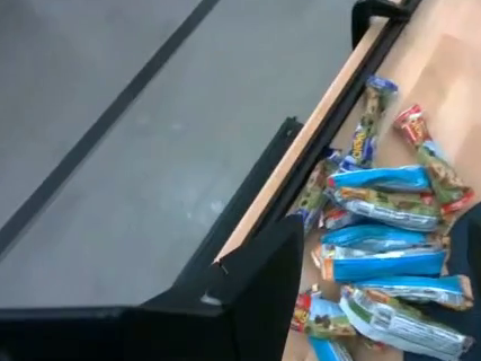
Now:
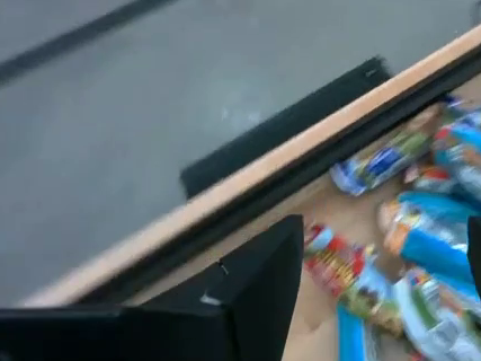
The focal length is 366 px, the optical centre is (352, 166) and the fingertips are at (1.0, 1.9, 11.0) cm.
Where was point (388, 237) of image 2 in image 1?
[323, 272]
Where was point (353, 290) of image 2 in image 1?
[311, 321]
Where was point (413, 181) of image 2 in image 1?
[324, 225]
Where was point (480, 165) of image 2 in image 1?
[358, 196]
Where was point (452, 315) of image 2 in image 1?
[382, 305]
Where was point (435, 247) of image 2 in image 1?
[353, 265]
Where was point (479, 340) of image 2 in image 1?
[408, 313]
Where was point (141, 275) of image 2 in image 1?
out of view
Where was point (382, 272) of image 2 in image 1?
[328, 298]
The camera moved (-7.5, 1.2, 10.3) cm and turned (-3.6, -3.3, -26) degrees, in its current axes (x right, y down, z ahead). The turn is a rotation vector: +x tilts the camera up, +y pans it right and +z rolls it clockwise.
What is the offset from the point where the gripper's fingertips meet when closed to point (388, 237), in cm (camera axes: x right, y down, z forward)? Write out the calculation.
Same point in image 1: (323, 272)
Lens distortion: small
Without the rotation = (323, 272) rotated by (3.6, 3.3, 26) degrees = (306, 230)
Parallax in x = 306 − 388 = -82 px
Pixels from centre = 306 − 352 = -46 px
Depth = (focal length × move right − pixels from centre × move ahead) ÷ parallax = (366 × (-7.5) − (-46) × 10.3) ÷ (-82) = (-2745 − (-473.8)) ÷ (-82) = -2271.2 ÷ (-82) = 27.7 cm
Right of the camera = (x − centre x) × depth ÷ focal length = (388 − 352) × 27.7 ÷ 366 = 2.7 cm
Down from the camera = (y − centre y) × depth ÷ focal length = (237 − 166) × 27.7 ÷ 366 = 5.4 cm
From the fingertips = (right, down, depth) − fingertips = (2.7, 5.4, 27.7) − (1.0, 1.9, 11.0) = (1.7, 3.5, 16.7) cm
Would closing now pinch that exact spot? no
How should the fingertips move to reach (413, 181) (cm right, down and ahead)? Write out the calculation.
Same point in image 1: (324, 225)
Lens distortion: small
Without the rotation = (324, 225) rotated by (3.6, 3.3, 26) degrees = (327, 189)
Parallax in x = 327 − 413 = -86 px
Pixels from centre = 327 − 352 = -25 px
Depth = (focal length × move right − pixels from centre × move ahead) ÷ parallax = (366 × (-7.5) − (-25) × 10.3) ÷ (-86) = (-2745 − (-257.5)) ÷ (-86) = -2487.5 ÷ (-86) = 28.9 cm
Right of the camera = (x − centre x) × depth ÷ focal length = (413 − 352) × 28.9 ÷ 366 = 4.8 cm
Down from the camera = (y − centre y) × depth ÷ focal length = (181 − 166) × 28.9 ÷ 366 = 1.2 cm
From the fingertips = (right, down, depth) − fingertips = (4.8, 1.2, 28.9) − (1.0, 1.9, 11.0) = (3.8, -0.7, 17.9) cm
Would closing now pinch that exact spot? no
